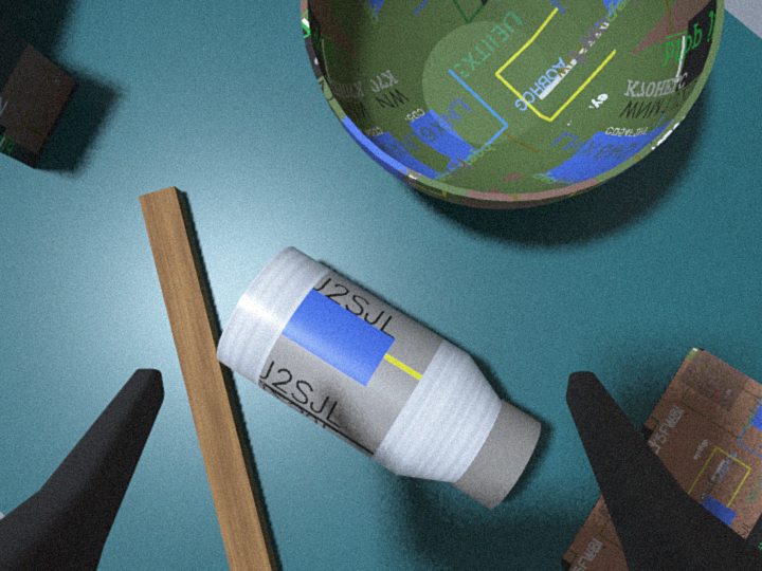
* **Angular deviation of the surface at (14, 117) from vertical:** 0°
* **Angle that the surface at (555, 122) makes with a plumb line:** 50°
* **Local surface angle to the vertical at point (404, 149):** 37°
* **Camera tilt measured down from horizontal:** 84°
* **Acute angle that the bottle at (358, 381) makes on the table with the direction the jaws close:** 31°
